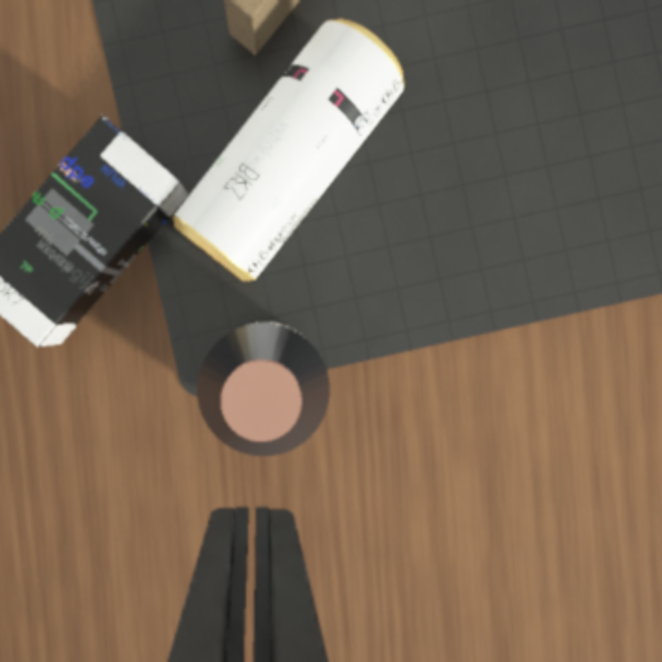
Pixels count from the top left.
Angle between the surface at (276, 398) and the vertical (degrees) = 90
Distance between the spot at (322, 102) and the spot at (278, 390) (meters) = 0.155
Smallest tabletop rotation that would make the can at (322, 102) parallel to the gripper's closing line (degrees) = 53
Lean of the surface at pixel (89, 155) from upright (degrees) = 90
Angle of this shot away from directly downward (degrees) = 5
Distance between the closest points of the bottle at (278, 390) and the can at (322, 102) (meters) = 0.023
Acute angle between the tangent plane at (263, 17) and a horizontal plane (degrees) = 89
